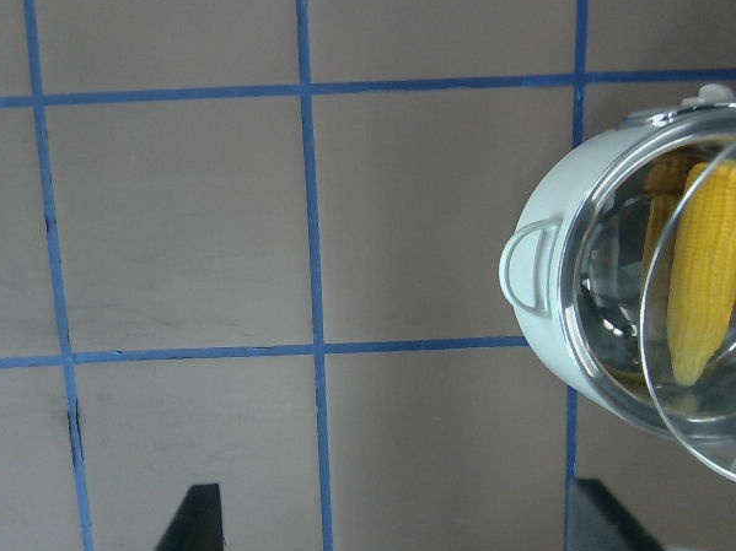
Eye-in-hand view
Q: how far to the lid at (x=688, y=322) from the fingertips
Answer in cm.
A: 39.3
